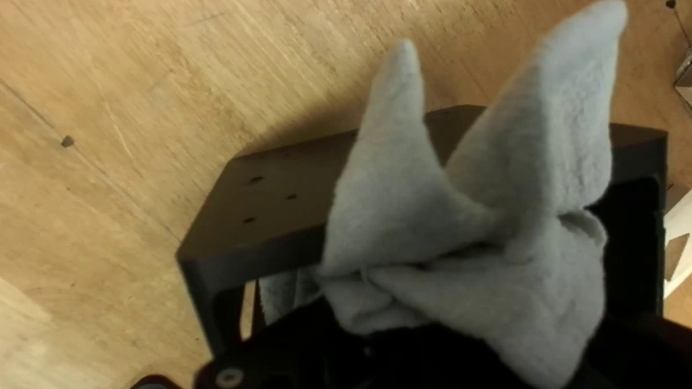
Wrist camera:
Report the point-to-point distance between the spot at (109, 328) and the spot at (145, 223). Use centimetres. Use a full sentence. The spot at (109, 328) and the spot at (145, 223) sit about 6.7 centimetres from each other.
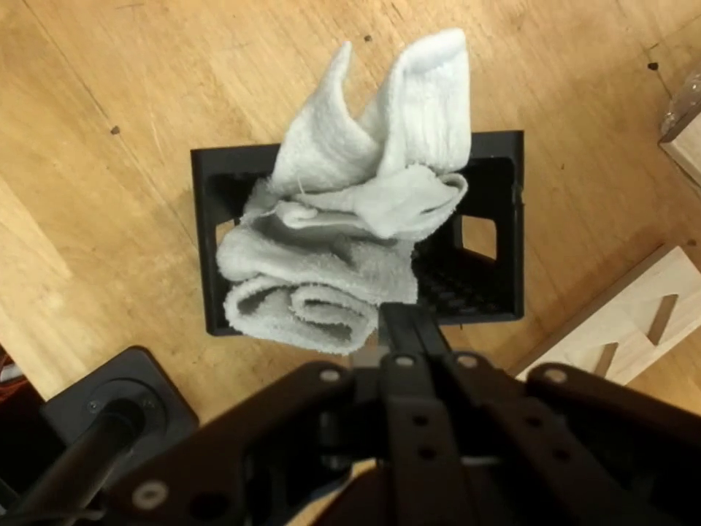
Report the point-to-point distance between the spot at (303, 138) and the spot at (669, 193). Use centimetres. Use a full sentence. The spot at (303, 138) and the spot at (669, 193) sit about 28.0 centimetres from each other.
